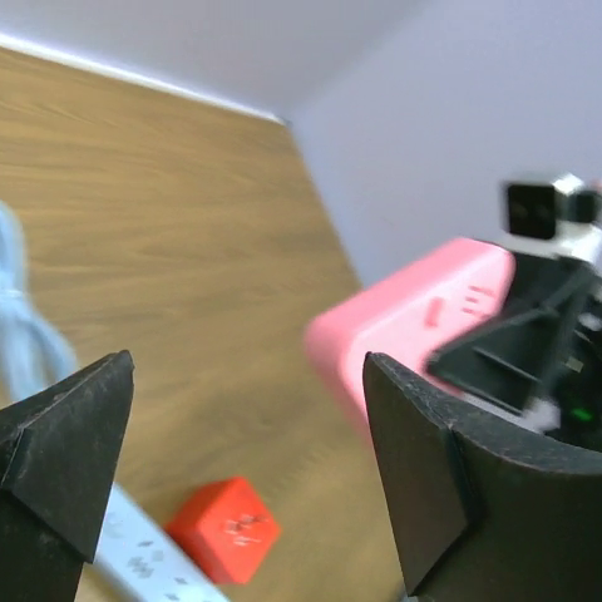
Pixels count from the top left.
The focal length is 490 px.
Hey, how wide's the plug?
A) 5.5cm
B) 7.8cm

B

